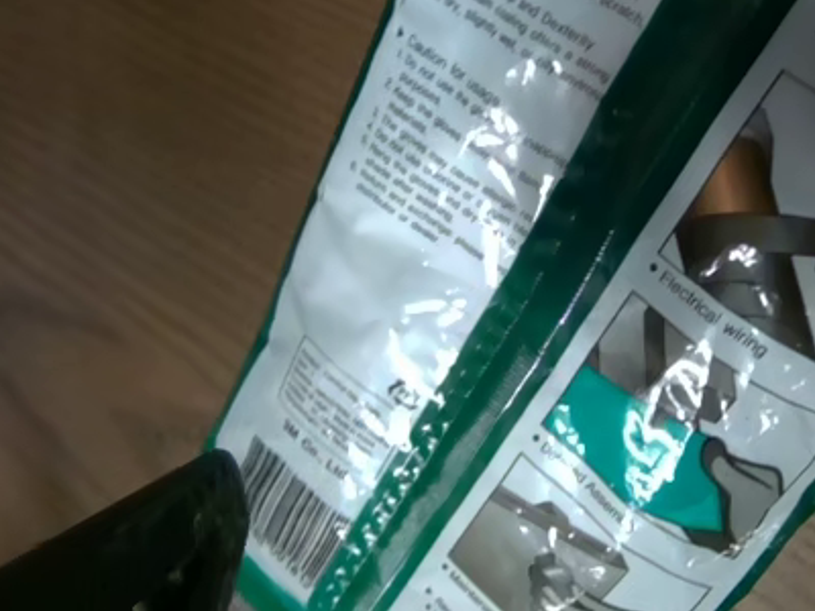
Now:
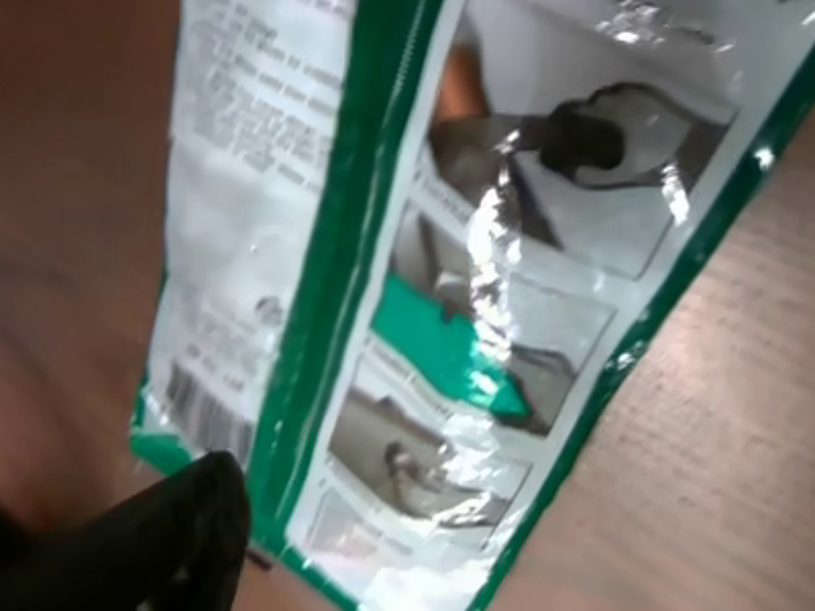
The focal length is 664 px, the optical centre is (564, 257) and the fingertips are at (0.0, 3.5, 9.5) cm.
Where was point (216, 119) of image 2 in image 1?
[390, 180]
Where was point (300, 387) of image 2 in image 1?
[426, 480]
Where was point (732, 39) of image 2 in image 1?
out of view
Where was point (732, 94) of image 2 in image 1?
out of view
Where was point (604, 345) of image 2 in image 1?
out of view
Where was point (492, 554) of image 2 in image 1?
out of view
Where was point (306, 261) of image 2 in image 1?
[469, 344]
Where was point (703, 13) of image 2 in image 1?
out of view
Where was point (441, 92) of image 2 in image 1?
[711, 185]
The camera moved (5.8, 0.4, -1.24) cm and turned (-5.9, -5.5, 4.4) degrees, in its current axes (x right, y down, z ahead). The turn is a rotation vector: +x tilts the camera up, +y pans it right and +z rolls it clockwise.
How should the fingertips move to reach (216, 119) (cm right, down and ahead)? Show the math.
Match in image 1: (390, 180)
Lens distortion: small
Corrected for the turn = (390, 180) rotated by (5.9, 5.5, -4.4) degrees = (446, 123)
Disparity in x = 446 - 216 = 230 px
Pixels from centre = 446 - 564 = -118 px
Depth = (focal length · move right - pixels from centre · move ahead) / disparity = (664 · 5.8 - (-118) · (-1.24)) / 230 = (3851.2 - 146.32) / 230 = 3704.88 / 230 = 16.1 cm
Right of the camera = (x - centre x) · depth / focal length = (216 - 564) · 16.1 / 664 = -8.4 cm
Down from the camera = (y - centre y) · depth / focal length = (119 - 257) · 16.1 / 664 = -3.3 cm
From the fingertips = (right, down, depth) - fingertips = (-8.4, -3.3, 16.1) - (0.0, 3.5, 9.5) = (-8.4, -6.8, 6.6) cm
Between the fingers? no
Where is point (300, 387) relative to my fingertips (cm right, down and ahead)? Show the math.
Match in image 1: (426, 480)
Lens distortion: small
Corrected for the turn = (426, 480) rotated by (5.9, 5.5, -4.4) degrees = (508, 411)
Disparity in x = 508 - 300 = 208 px
Pixels from centre = 508 - 564 = -56 px
Depth = (focal length · move right - pixels from centre · move ahead) / disparity = (664 · 5.8 - (-56) · (-1.24)) / 208 = (3851.2 - 69.44) / 208 = 3781.76 / 208 = 18.2 cm
Right of the camera = (x - centre x) · depth / focal length = (300 - 564) · 18.2 / 664 = -7.2 cm
Down from the camera = (y - centre y) · depth / focal length = (387 - 257) · 18.2 / 664 = 3.6 cm
From the fingertips = (right, down, depth) - fingertips = (-7.2, 3.6, 18.2) - (0.0, 3.5, 9.5) = (-7.2, 0.1, 8.7) cm
Between the fingers? no
